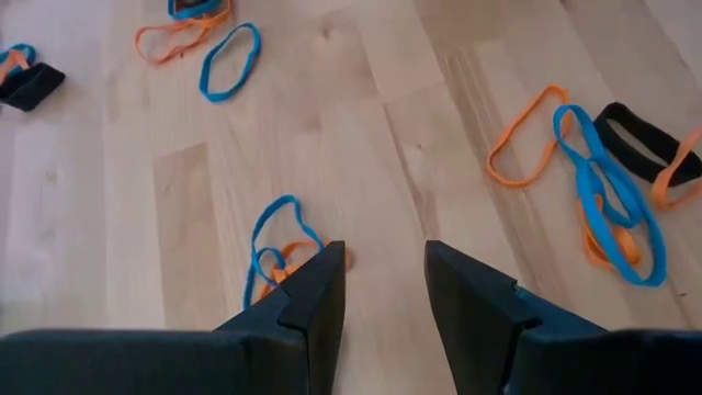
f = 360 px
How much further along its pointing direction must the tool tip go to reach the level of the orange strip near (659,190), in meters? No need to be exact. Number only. 0.08
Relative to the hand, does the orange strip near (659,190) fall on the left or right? right
